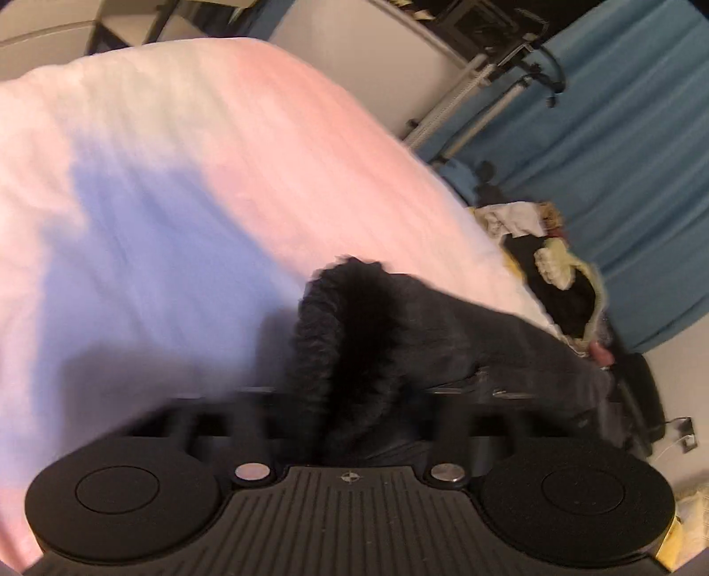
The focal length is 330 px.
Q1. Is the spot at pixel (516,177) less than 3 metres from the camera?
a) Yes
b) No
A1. a) Yes

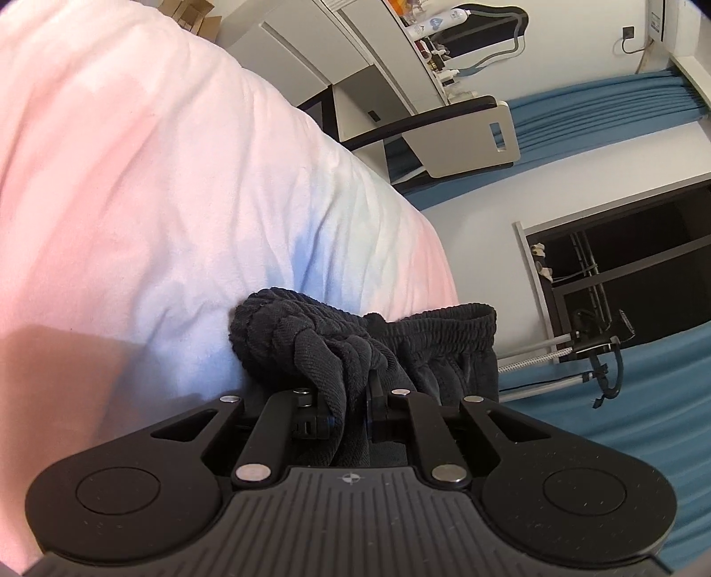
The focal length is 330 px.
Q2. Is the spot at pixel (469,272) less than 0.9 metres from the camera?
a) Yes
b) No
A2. b) No

